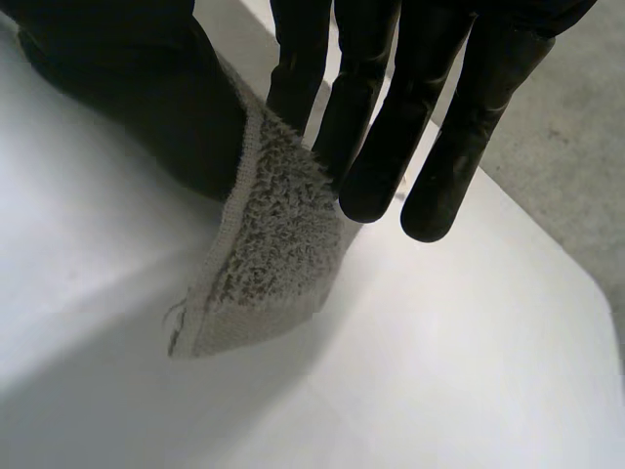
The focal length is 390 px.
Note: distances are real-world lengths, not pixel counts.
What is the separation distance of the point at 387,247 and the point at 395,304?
0.053 metres

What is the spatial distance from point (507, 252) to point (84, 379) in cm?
45.2

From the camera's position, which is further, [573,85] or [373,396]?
[573,85]

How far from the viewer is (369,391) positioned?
21.9 cm

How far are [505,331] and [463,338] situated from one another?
7.0 centimetres

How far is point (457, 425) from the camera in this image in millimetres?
242

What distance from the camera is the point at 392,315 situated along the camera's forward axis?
26.6cm

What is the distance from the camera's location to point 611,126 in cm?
52.1

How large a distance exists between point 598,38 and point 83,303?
0.645m

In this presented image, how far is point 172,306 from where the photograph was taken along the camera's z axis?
0.178 meters

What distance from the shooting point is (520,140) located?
58.5 cm

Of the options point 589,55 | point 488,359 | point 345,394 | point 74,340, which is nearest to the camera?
point 74,340

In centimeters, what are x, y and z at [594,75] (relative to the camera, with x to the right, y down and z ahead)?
(38.3, -20.9, 51.2)

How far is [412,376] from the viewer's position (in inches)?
9.61

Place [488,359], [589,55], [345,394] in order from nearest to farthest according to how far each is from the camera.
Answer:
[345,394] → [488,359] → [589,55]

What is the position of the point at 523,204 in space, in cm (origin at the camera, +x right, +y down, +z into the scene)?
(34.4, -4.3, 61.1)

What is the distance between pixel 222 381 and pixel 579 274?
0.602 m

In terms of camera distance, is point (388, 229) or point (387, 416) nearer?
point (387, 416)

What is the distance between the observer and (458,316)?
1.025ft

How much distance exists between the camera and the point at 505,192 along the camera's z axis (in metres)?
0.614

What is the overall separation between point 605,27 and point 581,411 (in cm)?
47.0

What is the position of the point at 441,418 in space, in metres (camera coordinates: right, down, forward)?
(0.083, 0.117, 0.239)

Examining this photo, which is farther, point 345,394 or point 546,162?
point 546,162
